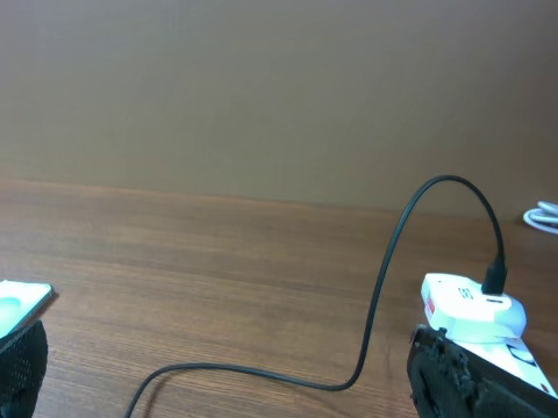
Where is the phone near <1, 311> left-right relative to the gripper fingers, and how far? Tell me briefly.
Just about 0.224 metres to the left.
how far ahead along the gripper direction is the phone near <1, 311>
Tell me briefly.
0.218 metres.
